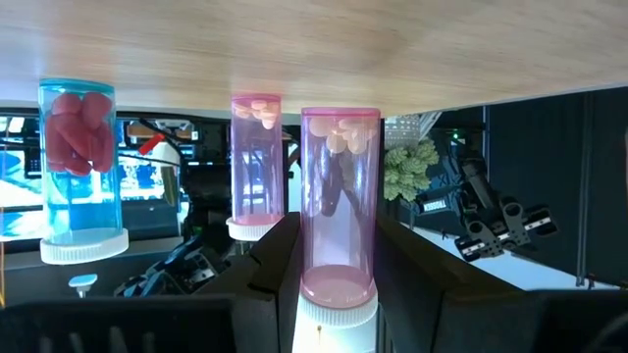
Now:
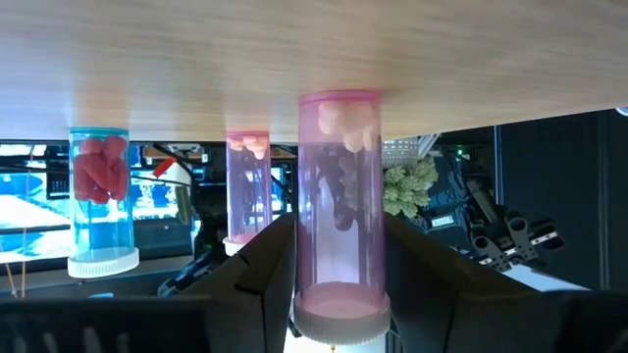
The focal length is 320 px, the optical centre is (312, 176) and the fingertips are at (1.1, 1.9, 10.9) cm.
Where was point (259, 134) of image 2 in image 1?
[269, 99]
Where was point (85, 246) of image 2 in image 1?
[64, 227]
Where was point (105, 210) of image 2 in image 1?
[87, 190]
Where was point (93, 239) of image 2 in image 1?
[73, 219]
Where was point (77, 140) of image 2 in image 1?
[49, 97]
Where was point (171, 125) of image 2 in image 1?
[166, 84]
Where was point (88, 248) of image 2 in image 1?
[67, 229]
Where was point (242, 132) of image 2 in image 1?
[251, 96]
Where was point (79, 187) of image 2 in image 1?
[54, 155]
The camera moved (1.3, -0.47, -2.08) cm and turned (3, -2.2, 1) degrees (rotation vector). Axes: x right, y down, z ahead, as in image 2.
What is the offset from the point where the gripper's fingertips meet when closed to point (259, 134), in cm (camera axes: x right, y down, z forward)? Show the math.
Match in image 1: (269, 99)
Lens distortion: small
Corrected for the turn = (269, 99) rotated by (-3, 2.2, -1) degrees = (281, 117)
Shift in x = 281 - 259 = 22 px
Pixels from centre = 281 - 312 = -31 px
Depth = (focal length * move right - pixels from centre * move ahead) / shift = (320 * 1.3 - (-31) * (-2.08)) / 22 = (416 - 64.48) / 22 = 351.52 / 22 = 16.0 cm
Right of the camera = (x - centre x) * depth / focal length = (259 - 312) * 16.0 / 320 = -2.6 cm
Down from the camera = (y - centre y) * depth / focal length = (134 - 176) * 16.0 / 320 = -2.1 cm
From the fingertips = (right, down, depth) - fingertips = (-2.6, -2.1, 16.0) - (1.1, 1.9, 10.9) = (-3.7, -4.0, 5.1) cm
Between the fingers? no
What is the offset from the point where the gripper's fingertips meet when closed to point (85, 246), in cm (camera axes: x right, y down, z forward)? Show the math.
Match in image 1: (64, 227)
Lens distortion: small
Corrected for the turn = (64, 227) rotated by (-3, 2.2, -1) degrees = (82, 247)
Shift in x = 82 - 85 = -3 px, too small to triangulate
Depth ~ 13.2 cm
Right of the camera = (x - centre x) * depth / focal length = (85 - 312) * 13.2 / 320 = -9.4 cm
Down from the camera = (y - centre y) * depth / focal length = (246 - 176) * 13.2 / 320 = 2.9 cm
From the fingertips = (right, down, depth) - fingertips = (-9.4, 2.9, 13.2) - (1.1, 1.9, 10.9) = (-10.5, 1.0, 2.3) cm
Between the fingers? no
